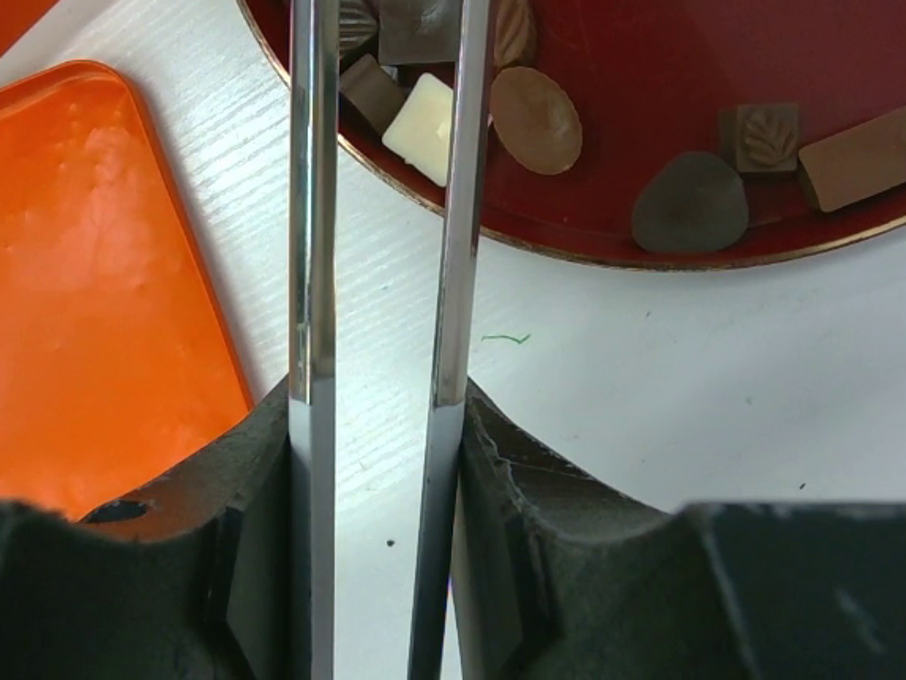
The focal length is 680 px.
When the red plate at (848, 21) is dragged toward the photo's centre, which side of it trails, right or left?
right
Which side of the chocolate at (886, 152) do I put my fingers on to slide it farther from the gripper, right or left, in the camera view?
left
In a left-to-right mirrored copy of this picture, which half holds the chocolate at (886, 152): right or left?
left
